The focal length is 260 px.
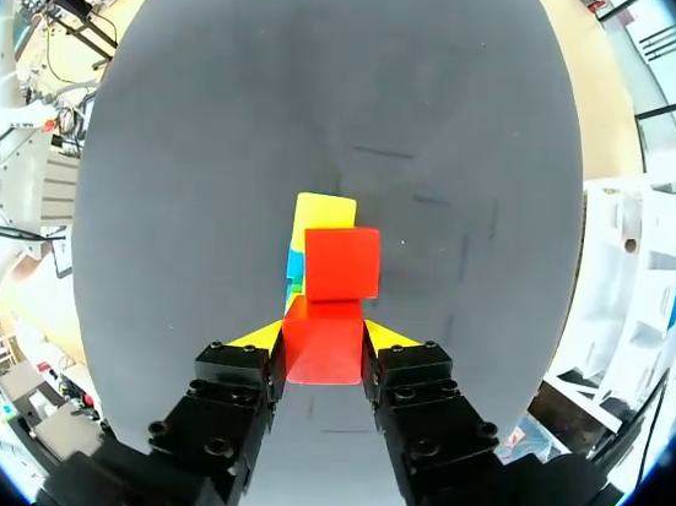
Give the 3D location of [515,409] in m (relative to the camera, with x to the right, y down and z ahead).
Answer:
(0.271, 0.249, 0.272)

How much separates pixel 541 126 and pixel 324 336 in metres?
0.34

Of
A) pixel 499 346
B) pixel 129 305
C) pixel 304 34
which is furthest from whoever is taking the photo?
pixel 499 346

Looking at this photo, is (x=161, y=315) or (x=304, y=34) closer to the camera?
(x=304, y=34)

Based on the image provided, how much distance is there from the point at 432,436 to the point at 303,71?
0.878ft

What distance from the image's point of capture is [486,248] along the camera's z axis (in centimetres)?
23.2

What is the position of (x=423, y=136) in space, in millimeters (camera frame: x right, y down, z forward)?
(80, -107, 214)

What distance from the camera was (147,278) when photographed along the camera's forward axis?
21.6 cm

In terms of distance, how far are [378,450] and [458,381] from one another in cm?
13.6

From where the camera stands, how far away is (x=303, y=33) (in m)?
0.19

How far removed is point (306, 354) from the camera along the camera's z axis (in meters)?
0.09

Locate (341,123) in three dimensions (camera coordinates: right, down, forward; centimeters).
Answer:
(0.4, -11.4, 20.8)

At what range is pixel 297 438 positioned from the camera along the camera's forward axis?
251 millimetres

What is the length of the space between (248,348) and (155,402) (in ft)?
1.04

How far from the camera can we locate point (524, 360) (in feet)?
0.85

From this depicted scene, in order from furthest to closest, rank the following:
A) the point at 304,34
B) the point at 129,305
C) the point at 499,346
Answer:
the point at 499,346
the point at 129,305
the point at 304,34

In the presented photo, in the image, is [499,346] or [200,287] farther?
[499,346]

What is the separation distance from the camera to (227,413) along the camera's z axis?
0.183ft

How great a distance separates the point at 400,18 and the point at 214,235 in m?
0.30

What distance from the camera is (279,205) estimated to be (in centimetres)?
21.5

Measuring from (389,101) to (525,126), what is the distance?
0.568ft

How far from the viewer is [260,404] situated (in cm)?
6.4

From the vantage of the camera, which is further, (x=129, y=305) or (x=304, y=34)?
(x=129, y=305)
